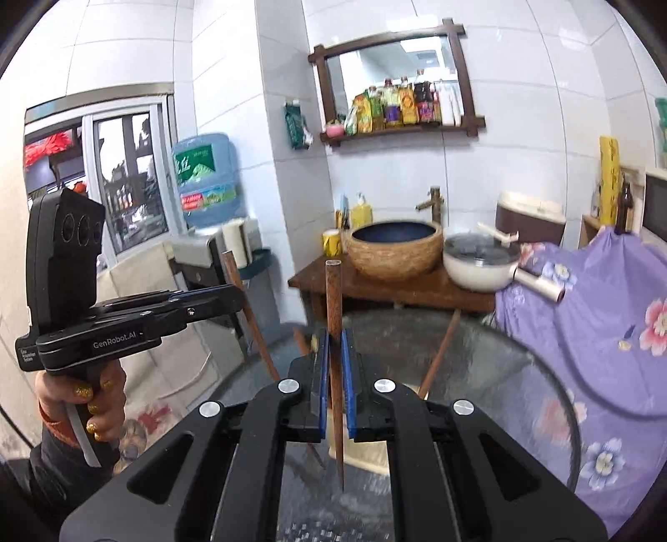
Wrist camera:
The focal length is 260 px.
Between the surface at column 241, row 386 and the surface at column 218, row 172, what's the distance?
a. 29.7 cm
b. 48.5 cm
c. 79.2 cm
c
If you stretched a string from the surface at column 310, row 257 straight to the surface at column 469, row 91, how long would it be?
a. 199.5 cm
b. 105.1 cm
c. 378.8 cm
b
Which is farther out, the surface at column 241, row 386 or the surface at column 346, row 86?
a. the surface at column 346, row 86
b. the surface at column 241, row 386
a
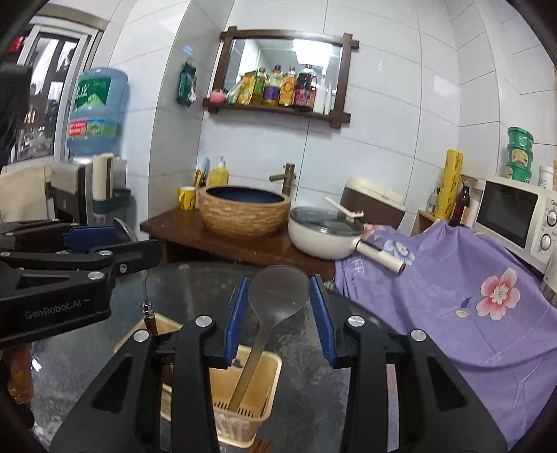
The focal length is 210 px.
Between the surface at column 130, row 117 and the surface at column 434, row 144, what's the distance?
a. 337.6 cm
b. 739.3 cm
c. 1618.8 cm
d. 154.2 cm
d
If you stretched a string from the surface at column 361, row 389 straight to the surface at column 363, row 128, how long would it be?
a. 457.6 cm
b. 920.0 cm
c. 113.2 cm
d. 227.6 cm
c
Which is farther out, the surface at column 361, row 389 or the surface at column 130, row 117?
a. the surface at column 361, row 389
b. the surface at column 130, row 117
b
